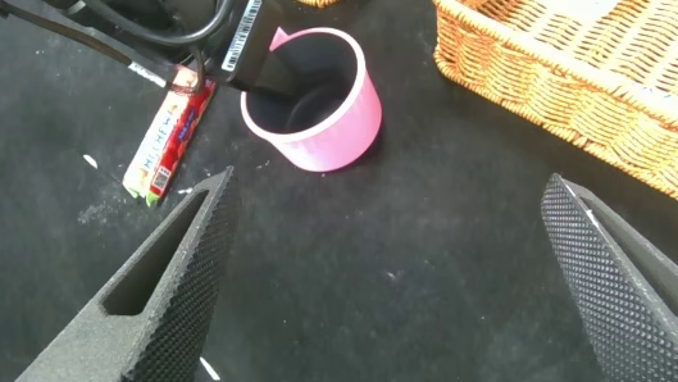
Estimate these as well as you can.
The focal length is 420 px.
Input: Which one is more in the foreground, the spot at (130, 117) or the spot at (391, 318)?
Output: the spot at (391, 318)
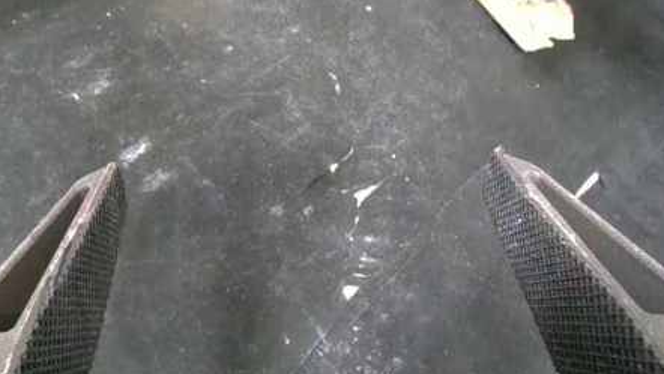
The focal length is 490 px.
Input: Which one is more in the foreground, the spot at (95, 233) or the spot at (612, 48)?
Output: the spot at (95, 233)
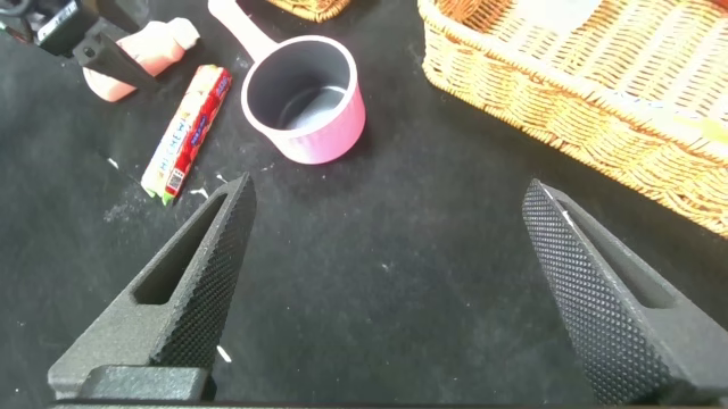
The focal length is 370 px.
Input: Which one is more in the foreground, the spot at (598, 319) or the spot at (709, 240)?
Output: the spot at (598, 319)
